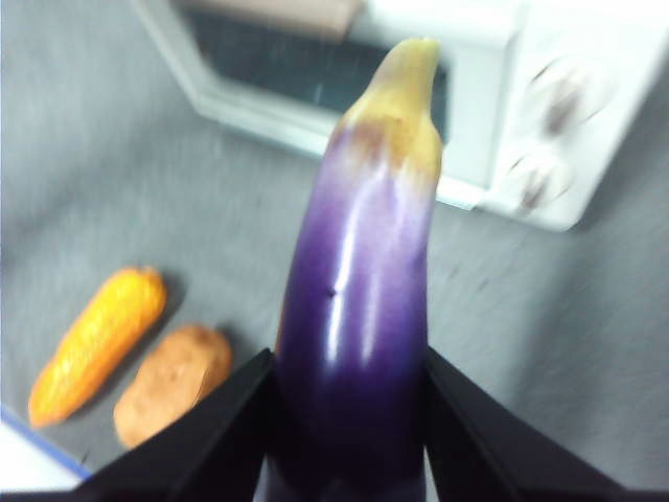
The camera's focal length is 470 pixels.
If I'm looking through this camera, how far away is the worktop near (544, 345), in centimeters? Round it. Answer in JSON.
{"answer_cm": 34}
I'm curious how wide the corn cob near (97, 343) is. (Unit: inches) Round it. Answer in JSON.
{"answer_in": 2}
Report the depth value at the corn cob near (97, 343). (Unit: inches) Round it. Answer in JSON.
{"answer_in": 14}
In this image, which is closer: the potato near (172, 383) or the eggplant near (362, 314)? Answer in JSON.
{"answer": "eggplant"}
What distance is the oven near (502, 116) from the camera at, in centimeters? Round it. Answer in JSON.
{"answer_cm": 29}
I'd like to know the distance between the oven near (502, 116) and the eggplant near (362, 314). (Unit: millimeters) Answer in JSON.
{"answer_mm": 234}
